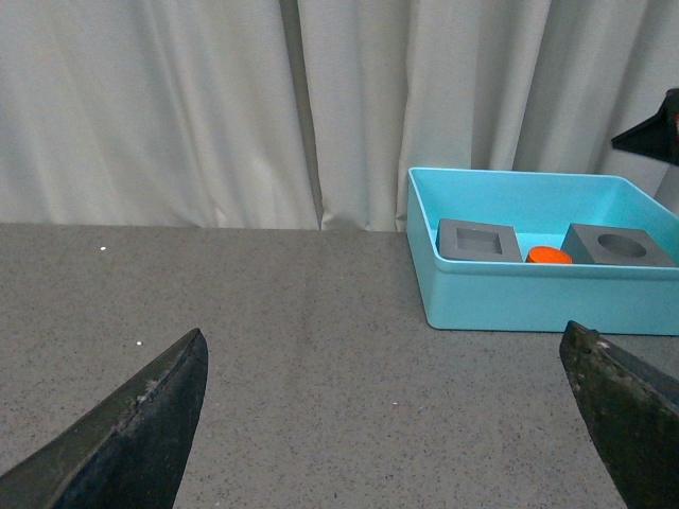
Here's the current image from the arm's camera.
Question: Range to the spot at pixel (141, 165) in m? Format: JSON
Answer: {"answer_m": 0.595}

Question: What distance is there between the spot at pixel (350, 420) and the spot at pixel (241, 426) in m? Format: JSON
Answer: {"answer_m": 0.098}

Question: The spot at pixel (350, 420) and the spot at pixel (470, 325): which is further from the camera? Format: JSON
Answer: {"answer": "spot at pixel (470, 325)"}

